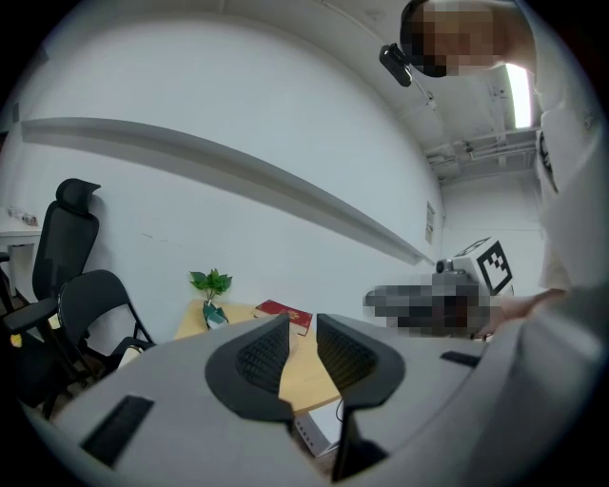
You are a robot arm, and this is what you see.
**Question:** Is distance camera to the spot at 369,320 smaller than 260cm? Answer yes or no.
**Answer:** Yes

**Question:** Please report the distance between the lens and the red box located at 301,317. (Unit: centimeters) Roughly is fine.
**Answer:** Depth: 71cm.

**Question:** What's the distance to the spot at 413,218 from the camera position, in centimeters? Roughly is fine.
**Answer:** Looks like 142cm.

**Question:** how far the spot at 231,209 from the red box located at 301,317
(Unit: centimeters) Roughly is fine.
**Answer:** Estimated: 69cm.

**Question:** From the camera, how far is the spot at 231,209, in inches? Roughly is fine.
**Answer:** It's 28in away.

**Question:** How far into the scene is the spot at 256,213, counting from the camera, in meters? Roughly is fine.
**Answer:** Roughly 0.78m from the viewpoint.

